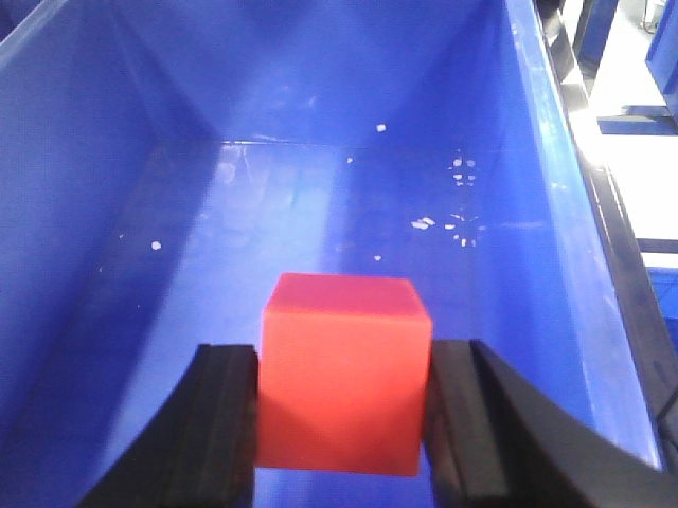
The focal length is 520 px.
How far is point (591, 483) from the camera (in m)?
0.063
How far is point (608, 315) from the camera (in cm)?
19.9
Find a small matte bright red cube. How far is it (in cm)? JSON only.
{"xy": [344, 370], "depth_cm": 10.4}
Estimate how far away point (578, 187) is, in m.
0.243
